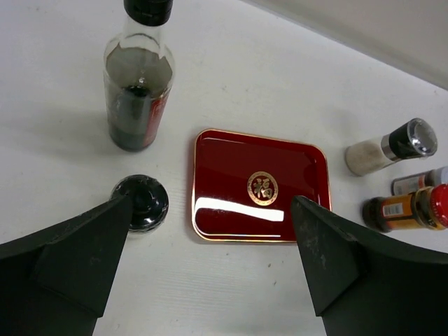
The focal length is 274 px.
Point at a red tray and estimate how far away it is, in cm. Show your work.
Location: (260, 184)
Opposite edges: (260, 241), (263, 137)
Apparent size = √((263 − 260)² + (241 − 137)²) = 104 px
Physical size ≈ 17.1 cm
Depth = focal length × physical size / apparent size = 274 × 17.1 / 104 = 45.1 cm
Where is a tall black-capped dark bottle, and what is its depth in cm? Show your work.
Location: (137, 84)
Opposite edges: (104, 75), (173, 75)
Apparent size = 173 − 104 = 69 px
Physical size ≈ 6.1 cm
Depth = focal length × physical size / apparent size = 274 × 6.1 / 69 = 24.2 cm
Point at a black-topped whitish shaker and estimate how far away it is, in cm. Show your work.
Location: (142, 202)
Opposite edges: (126, 176), (157, 227)
Apparent size = √((157 − 126)² + (227 − 176)²) = 60 px
Physical size ≈ 6.0 cm
Depth = focal length × physical size / apparent size = 274 × 6.0 / 60 = 27.4 cm
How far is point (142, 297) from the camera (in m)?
0.346
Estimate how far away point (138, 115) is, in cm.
27.7
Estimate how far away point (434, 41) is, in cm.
59.0
